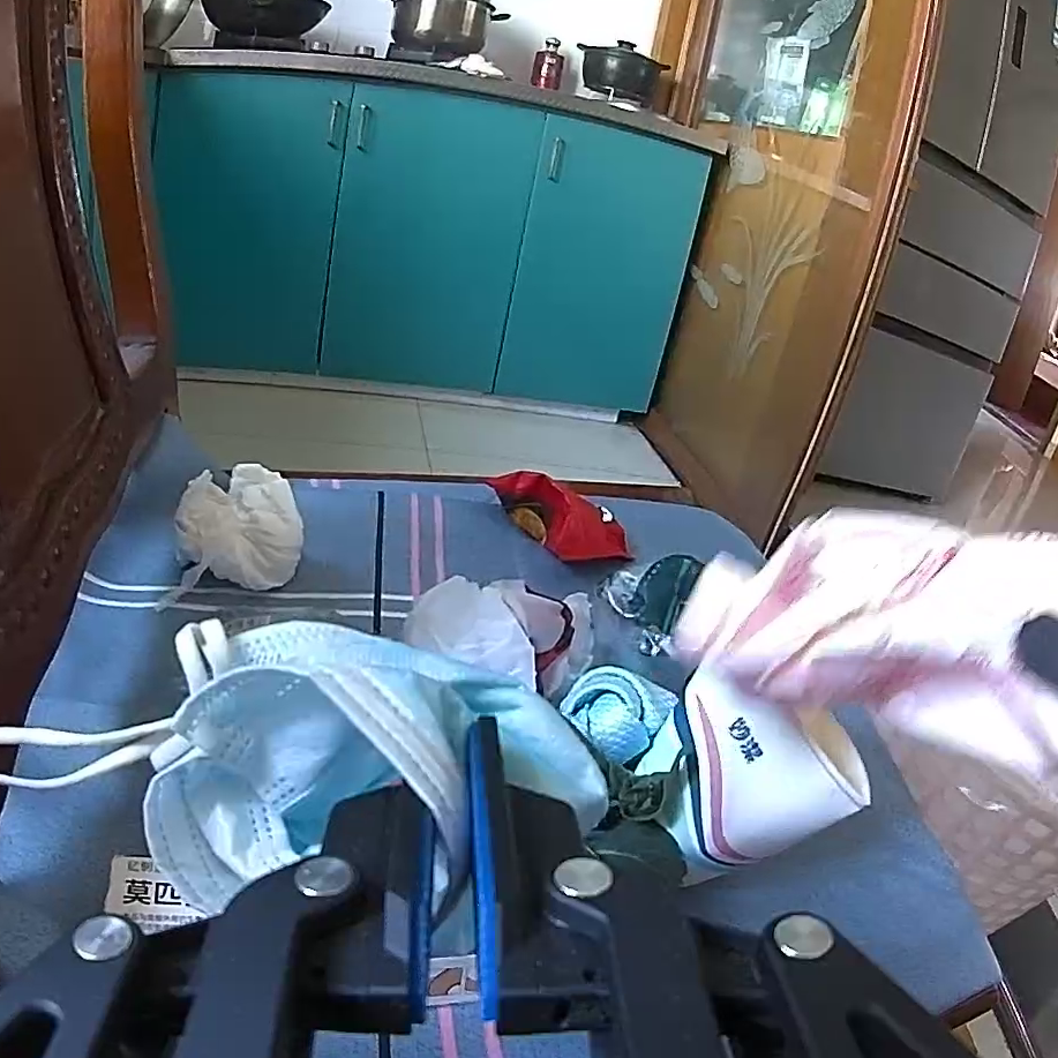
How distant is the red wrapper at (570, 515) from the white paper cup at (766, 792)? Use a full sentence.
Between the white paper cup and the red wrapper, the distance is 219 millimetres.
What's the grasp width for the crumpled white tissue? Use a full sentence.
For the crumpled white tissue, the width is 70 millimetres.
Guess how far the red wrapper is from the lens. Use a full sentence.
Looking through the camera, the red wrapper is about 403 millimetres away.
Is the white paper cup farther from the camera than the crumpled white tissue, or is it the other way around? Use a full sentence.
Between the white paper cup and the crumpled white tissue, the one lying at greater depth is the crumpled white tissue.
